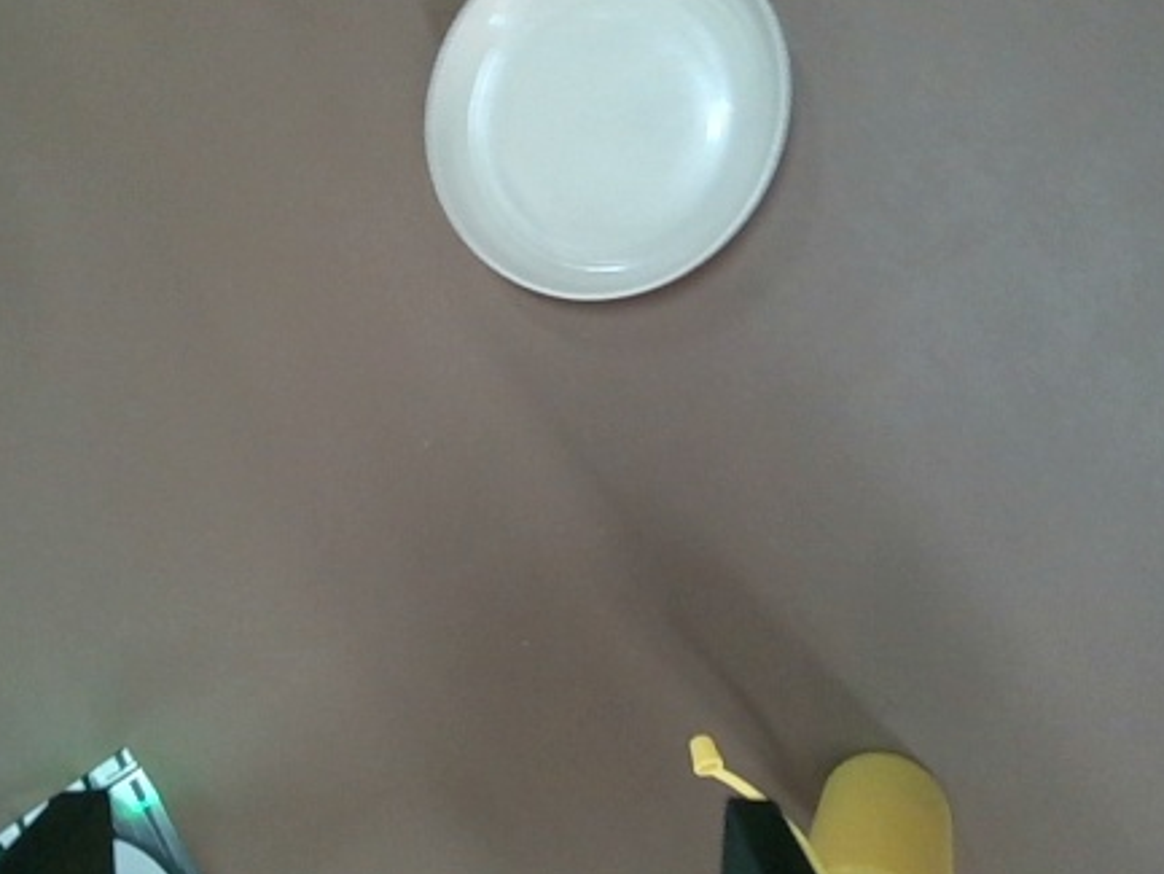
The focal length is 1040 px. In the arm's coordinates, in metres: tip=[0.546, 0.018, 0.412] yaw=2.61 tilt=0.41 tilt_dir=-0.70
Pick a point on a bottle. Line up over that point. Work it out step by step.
Bottle: at (872, 829)
Spot straight below the gripper: (776, 516)
Error right in the image ≈ 0.054 m
Error up in the image ≈ -0.119 m
Image right, in the arm's axes = (cos(yaw), sin(yaw)) = (cos(2.61), sin(2.61)) = (-0.862, 0.507)
Image up, in the arm's axes = (-sin(yaw), cos(yaw)) = (-0.507, -0.862)
Move = error right * image right + error up * image up = 0.054 * (-0.862, 0.507) + (-0.119) * (-0.507, -0.862) = (0.014, 0.130) m
New position = tip + move = (0.546, 0.018) + (0.014, 0.130) = (0.560, 0.148) m
Length of the move = sqrt(0.014^2 + 0.130^2) = 0.131 m
Lined up to begin with (within 0.02 m)? 0.131 >= 0.02, so no
